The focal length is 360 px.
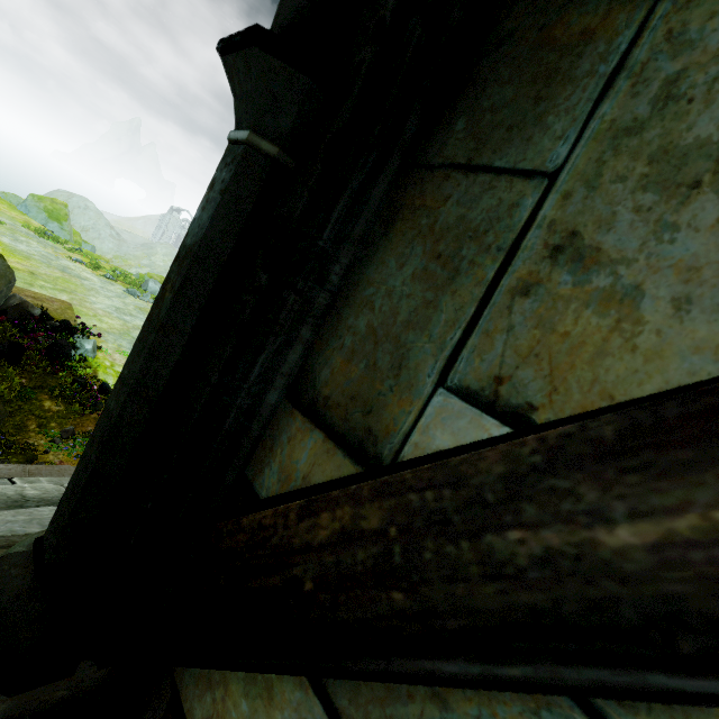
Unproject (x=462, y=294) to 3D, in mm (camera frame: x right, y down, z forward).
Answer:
(199, -125, 695)

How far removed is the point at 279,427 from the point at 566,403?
2.16 ft

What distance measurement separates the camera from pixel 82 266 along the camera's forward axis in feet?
79.5

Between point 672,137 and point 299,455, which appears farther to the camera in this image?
point 299,455

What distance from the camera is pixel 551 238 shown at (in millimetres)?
616

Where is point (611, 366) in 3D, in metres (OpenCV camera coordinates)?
(0.36, 0.01, 0.52)

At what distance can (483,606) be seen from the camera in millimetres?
552

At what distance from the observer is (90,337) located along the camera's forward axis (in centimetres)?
1464

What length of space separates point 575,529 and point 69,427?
13634 millimetres

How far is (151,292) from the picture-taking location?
2670cm

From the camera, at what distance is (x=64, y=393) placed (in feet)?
37.8

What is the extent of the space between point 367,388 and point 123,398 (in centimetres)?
62

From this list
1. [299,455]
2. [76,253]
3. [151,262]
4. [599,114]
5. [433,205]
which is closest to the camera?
[599,114]

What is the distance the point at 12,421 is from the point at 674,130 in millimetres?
14102

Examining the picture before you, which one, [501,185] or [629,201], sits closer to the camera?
[629,201]

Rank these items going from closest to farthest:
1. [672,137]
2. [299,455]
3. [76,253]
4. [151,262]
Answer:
[672,137]
[299,455]
[76,253]
[151,262]

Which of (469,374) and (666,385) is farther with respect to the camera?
(469,374)

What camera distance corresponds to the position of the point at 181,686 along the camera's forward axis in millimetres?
976

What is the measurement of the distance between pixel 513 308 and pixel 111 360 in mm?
16858

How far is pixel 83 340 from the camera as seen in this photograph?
507 inches

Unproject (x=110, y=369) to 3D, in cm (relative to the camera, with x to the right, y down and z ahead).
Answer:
(-938, 36, 1355)

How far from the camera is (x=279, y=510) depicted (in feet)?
2.87

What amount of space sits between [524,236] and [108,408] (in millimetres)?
1056
